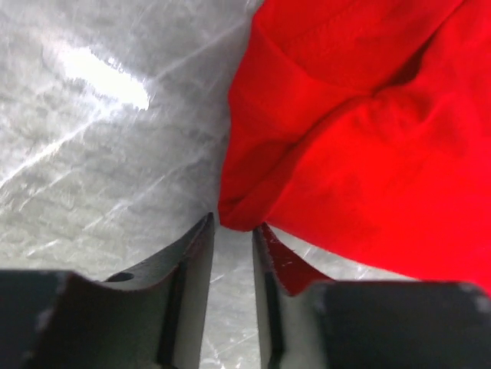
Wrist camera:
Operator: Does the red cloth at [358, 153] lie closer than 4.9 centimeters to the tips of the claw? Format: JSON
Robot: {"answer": false}
